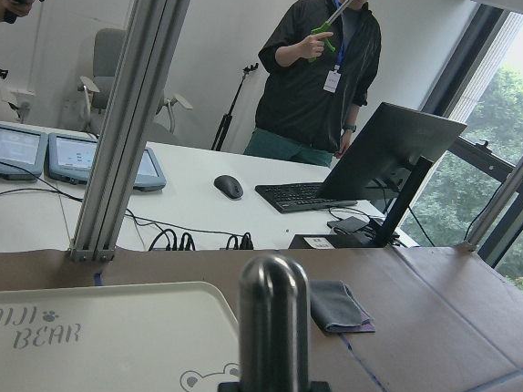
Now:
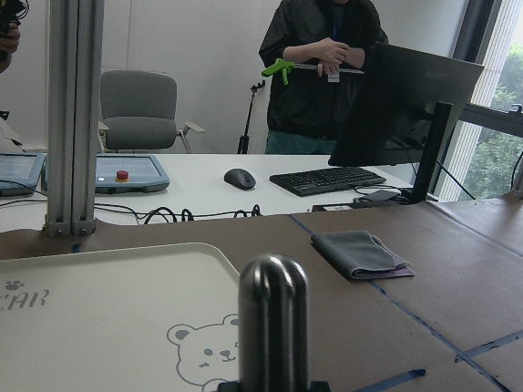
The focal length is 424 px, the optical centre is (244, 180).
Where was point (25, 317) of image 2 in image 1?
[63, 353]
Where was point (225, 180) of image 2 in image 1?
[215, 184]
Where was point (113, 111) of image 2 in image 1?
[104, 70]
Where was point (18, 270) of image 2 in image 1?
[51, 298]
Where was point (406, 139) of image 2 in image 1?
[386, 181]
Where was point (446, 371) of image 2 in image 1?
out of view
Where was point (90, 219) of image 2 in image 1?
[112, 248]
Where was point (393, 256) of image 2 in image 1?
[361, 311]
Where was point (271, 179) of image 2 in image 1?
[257, 189]
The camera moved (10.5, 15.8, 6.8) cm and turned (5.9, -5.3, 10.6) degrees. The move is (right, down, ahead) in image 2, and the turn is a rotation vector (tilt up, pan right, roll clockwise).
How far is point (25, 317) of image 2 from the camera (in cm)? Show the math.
In image 1: (63, 353)
Lens distortion: small
Without the rotation = (63, 353) rotated by (-5.9, 5.3, -10.6) degrees = (139, 428)
Shift in x = 139 − 25 = 114 px
Pixels from centre = 139 − 244 = -105 px
Depth = (focal length × move right − pixels from centre × move ahead) / shift = (424 × 10.5 − (-105) × 6.8) / 114 = (4452 − (-714)) / 114 = 5166 / 114 = 45.3 cm
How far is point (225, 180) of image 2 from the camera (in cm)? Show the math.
In image 1: (215, 184)
Lens distortion: small
Without the rotation = (215, 184) rotated by (-5.9, 5.3, -10.6) degrees = (259, 229)
Shift in y = 229 − 180 = 49 px
Pixels from centre = 229 − 180 = 49 px
Depth = (focal length × move down − pixels from centre × move ahead) / shift = (424 × 15.8 − 49 × 6.8) / 49 = (6699.2 − 333.2) / 49 = 6366 / 49 = 129.9 cm
